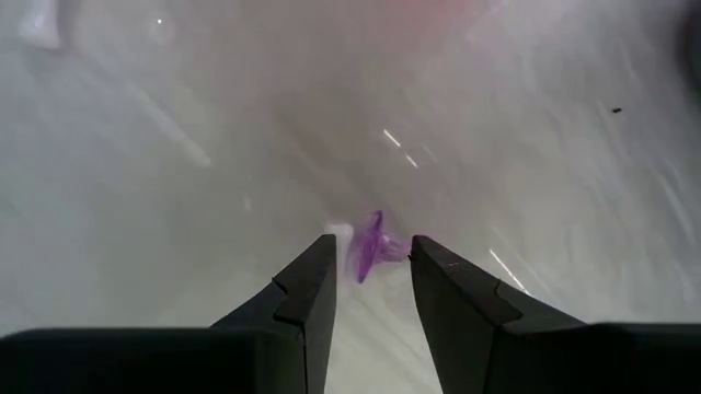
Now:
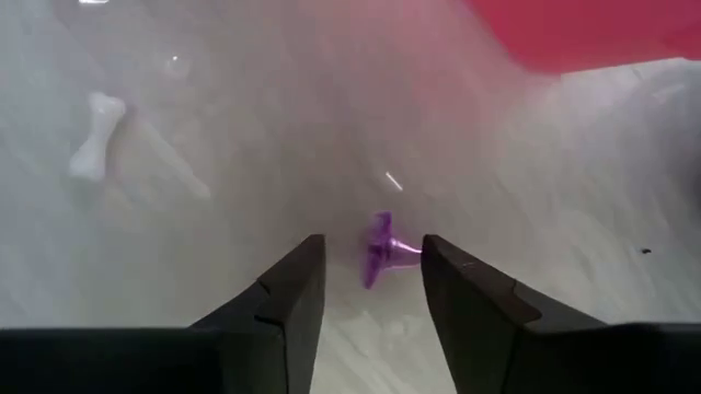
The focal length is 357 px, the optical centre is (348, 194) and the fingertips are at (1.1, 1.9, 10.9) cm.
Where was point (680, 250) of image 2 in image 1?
[652, 109]
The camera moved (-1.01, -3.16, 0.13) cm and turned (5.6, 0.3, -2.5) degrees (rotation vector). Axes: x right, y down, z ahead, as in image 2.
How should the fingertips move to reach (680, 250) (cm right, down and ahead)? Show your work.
In image 1: (652, 109)
Lens distortion: small
Corrected for the turn = (652, 109) rotated by (-5.6, -0.3, 2.5) degrees = (646, 158)
Disparity in y = 158 − 250 = -92 px
Pixels from centre = 158 − 194 = -36 px
Depth = (focal length × move down − pixels from centre × move ahead) / disparity = (357 × (-3.16) − (-36) × 0.13) / (-92) = (-1128.12 − (-4.68)) / (-92) = -1123.44 / (-92) = 12.2 cm
Right of the camera ≈ 11.5 cm
Down from the camera ≈ 2.0 cm
From the fingertips = (right, down, depth) − fingertips = (11.5, 2.0, 12.2) − (1.1, 1.9, 10.9) = (10.4, 0.1, 1.3) cm
Between the fingers? no
